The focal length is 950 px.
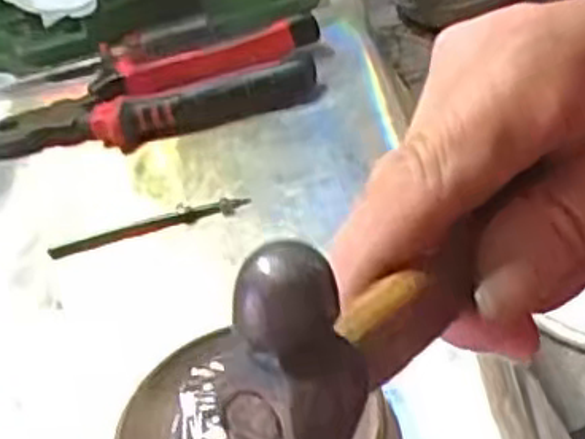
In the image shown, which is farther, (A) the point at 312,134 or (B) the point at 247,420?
(A) the point at 312,134

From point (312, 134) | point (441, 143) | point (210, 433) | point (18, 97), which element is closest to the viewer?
point (441, 143)

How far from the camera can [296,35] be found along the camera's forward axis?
23.39 inches

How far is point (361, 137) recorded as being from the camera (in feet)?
1.818

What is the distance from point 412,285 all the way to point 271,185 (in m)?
0.350

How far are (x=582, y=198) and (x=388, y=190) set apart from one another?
4.6cm

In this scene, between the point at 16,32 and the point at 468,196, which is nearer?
the point at 468,196

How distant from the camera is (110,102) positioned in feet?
1.870

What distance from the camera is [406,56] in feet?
4.741

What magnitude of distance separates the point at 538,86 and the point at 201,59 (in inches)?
16.21

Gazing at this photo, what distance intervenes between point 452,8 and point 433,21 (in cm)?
6.8

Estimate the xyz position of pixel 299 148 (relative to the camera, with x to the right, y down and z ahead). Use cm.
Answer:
(0.4, -4.1, 55.4)

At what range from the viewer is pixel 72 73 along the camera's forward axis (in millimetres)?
643

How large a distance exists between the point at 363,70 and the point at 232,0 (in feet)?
0.387

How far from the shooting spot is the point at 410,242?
0.191 meters

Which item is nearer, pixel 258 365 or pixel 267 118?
pixel 258 365

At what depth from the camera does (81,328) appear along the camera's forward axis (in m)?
0.477

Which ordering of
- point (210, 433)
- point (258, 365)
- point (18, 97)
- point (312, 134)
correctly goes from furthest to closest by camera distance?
point (18, 97), point (312, 134), point (210, 433), point (258, 365)

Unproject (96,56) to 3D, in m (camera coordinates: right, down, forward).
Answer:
(-0.130, -0.109, 0.644)

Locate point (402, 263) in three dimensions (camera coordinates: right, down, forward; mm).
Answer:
(23, 9, 192)

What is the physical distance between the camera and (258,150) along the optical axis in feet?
1.819

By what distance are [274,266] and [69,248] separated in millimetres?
381

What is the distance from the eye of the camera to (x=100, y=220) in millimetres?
532
